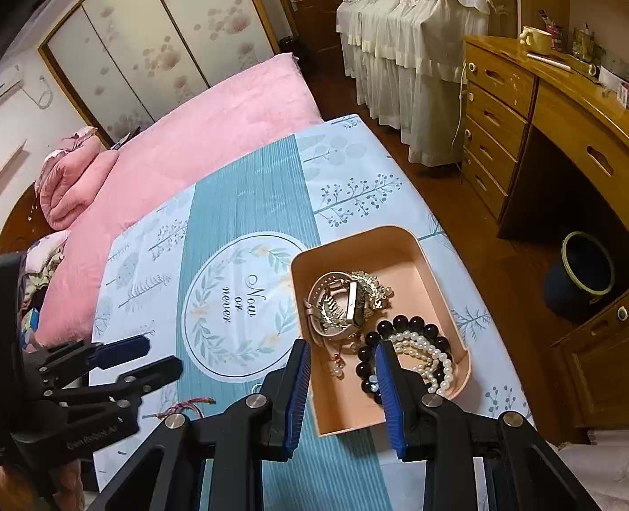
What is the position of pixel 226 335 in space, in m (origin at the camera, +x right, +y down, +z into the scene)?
(-0.110, 0.095, 0.312)

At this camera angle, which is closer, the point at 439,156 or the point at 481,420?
the point at 481,420

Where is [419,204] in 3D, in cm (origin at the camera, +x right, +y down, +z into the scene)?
(13.3, -6.8, 32.9)

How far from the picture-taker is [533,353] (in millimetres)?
668

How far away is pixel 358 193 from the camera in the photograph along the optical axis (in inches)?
14.58

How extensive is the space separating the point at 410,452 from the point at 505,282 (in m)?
1.043

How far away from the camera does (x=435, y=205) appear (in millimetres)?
1120

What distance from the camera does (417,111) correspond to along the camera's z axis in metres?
0.996

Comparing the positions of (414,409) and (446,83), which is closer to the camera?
(414,409)

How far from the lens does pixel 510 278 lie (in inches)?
33.14

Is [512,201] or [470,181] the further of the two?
[470,181]

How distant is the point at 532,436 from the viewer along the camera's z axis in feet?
0.150

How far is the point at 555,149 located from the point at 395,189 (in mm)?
707

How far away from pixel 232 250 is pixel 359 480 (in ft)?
1.091

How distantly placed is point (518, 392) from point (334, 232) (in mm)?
279

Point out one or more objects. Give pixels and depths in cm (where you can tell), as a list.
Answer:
- dark bin [581,270]
- pale-strapped watch [330,301]: 28.0 cm
- red cord bracelet [188,405]
- pink bed [223,124]: 103.2 cm

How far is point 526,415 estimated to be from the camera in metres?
0.161

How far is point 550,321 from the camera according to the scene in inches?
27.60
